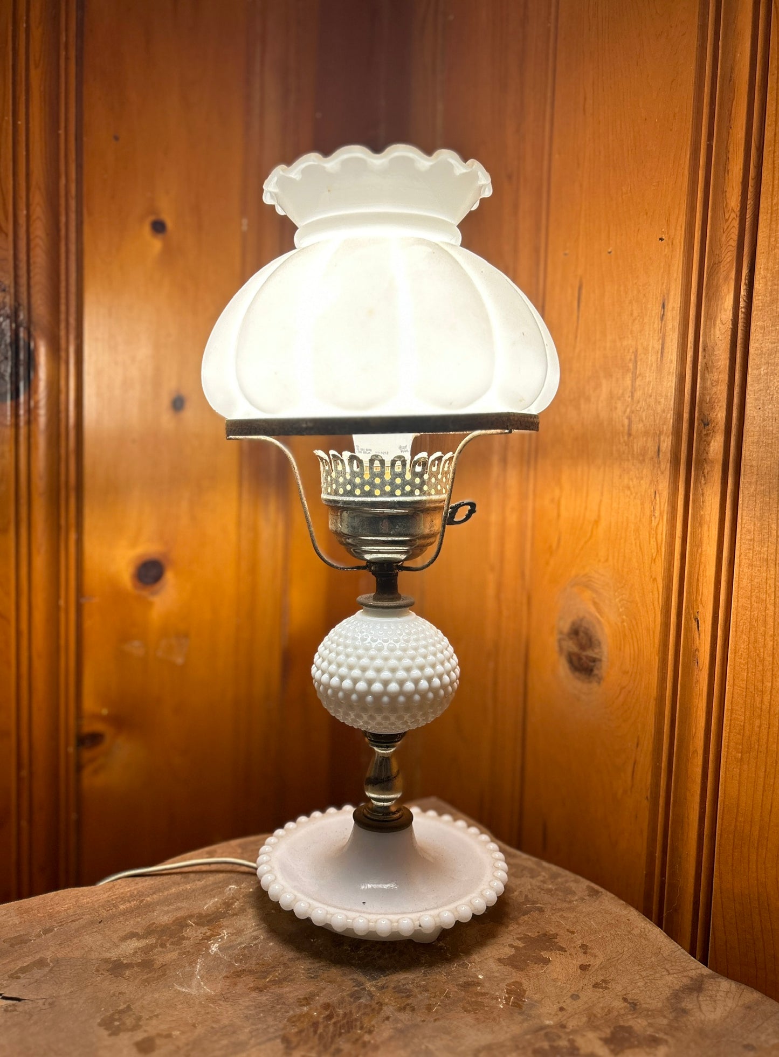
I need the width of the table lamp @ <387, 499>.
18.0 cm

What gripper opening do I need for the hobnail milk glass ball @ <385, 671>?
9.2 cm

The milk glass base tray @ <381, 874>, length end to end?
15.9 cm

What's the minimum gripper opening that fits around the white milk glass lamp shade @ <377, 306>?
17.2 cm

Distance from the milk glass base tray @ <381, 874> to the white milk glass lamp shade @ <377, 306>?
35.2 cm

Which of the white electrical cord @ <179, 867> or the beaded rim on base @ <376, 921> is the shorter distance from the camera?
the beaded rim on base

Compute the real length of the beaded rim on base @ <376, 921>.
14.6 cm

